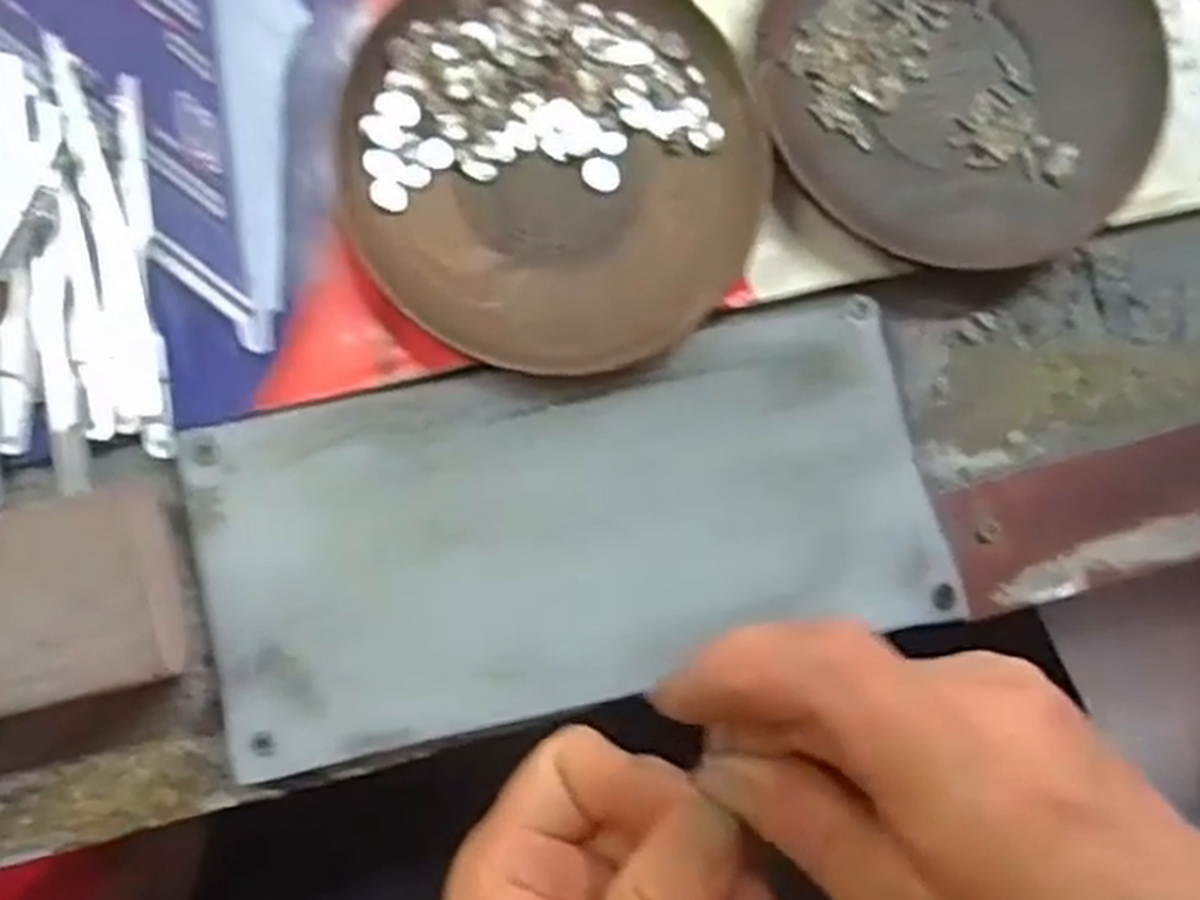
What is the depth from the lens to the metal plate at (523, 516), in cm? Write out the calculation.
Edges: (203, 621), (922, 471)
True span across the line of sight ≈ 20.1 cm
Apparent span = √((922 - 203)² + (621 - 471)²) = 734 px
Focal length ≈ 1120 px
Distance = focal length × true span / apparent span = 1120 × 20.1 / 734 = 30.7 cm
